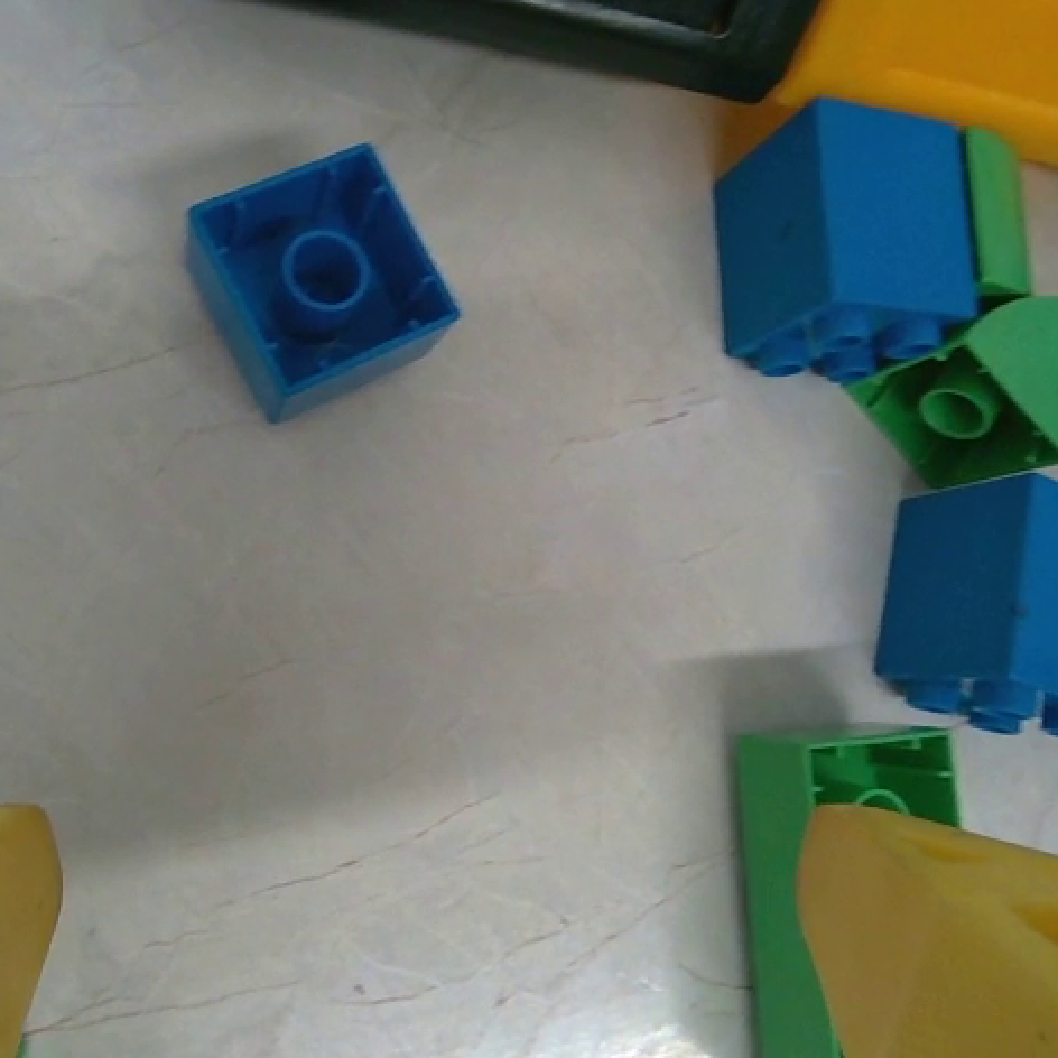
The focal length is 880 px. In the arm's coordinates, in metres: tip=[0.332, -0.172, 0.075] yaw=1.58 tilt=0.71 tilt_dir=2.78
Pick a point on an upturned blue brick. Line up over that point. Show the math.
Upturned blue brick: pixel (323, 279)
Where the gripper would land: (326, 801)
Offset right in the picture ≈ -0.005 m
Offset up in the picture ≈ 0.082 m
Picture right, in the arm's axes = (cos(yaw), sin(yaw)) = (cos(1.58), sin(1.58)) = (-0.009, 1.000)
Picture up, in the arm's axes = (-sin(yaw), cos(yaw)) = (-1.000, -0.009)
Move = offset right × picture right + offset up × picture up = -0.005 × (-0.009, 1.000) + 0.082 × (-1.000, -0.009) = (-0.082, -0.006) m
New position = tip + move = (0.332, -0.172) + (-0.082, -0.006) = (0.250, -0.178) m
Distance to move = √((-0.082)² + (-0.006)²) = 0.082 m
Already lined up (within 0.02 m)? 0.082 ≥ 0.02, so no
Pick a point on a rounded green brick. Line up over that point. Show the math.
Rounded green brick: pixel (969, 391)
Where the gripper would land: (326, 801)
Offset right in the picture ≈ 0.118 m
Offset up in the picture ≈ 0.073 m
Picture right, in the arm's axes = (cos(yaw), sin(yaw)) = (cos(1.58), sin(1.58)) = (-0.009, 1.000)
Picture up, in the arm's axes = (-sin(yaw), cos(yaw)) = (-1.000, -0.009)
Move = offset right × picture right + offset up × picture up = 0.118 × (-0.009, 1.000) + 0.073 × (-1.000, -0.009) = (-0.074, 0.117) m
New position = tip + move = (0.332, -0.172) + (-0.074, 0.117) = (0.258, -0.055) m
Distance to move = √((-0.074)² + 0.117²) = 0.138 m
Already lined up (within 0.02 m)? 0.138 ≥ 0.02, so no
